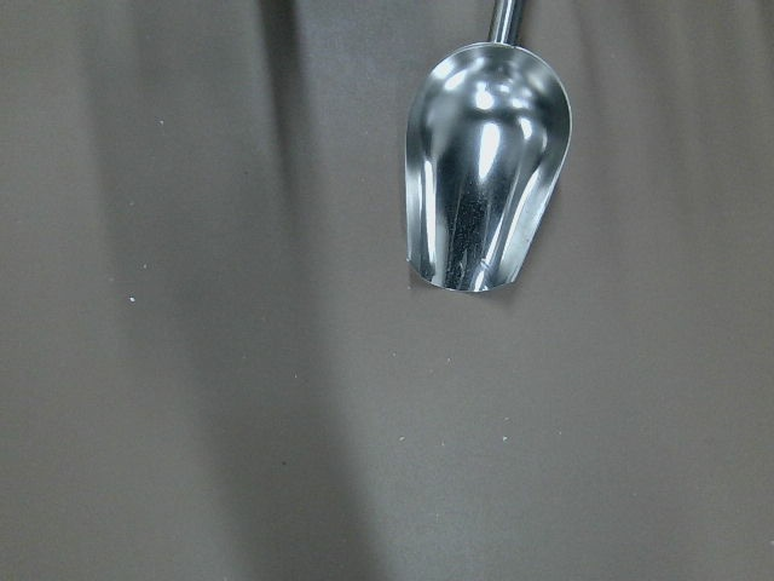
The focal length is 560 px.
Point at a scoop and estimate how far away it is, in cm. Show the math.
Pixel: (490, 120)
Opposite edges: (406, 141), (566, 148)
Size in the image = sqrt((566 - 406)^2 + (148 - 141)^2) = 160 px
True size ≈ 9.5 cm
Depth = focal length * true size / size in the image = 560 * 9.5 / 160 = 33.2 cm
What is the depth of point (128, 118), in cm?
36.8
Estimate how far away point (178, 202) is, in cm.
36.8
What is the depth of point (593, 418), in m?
0.365
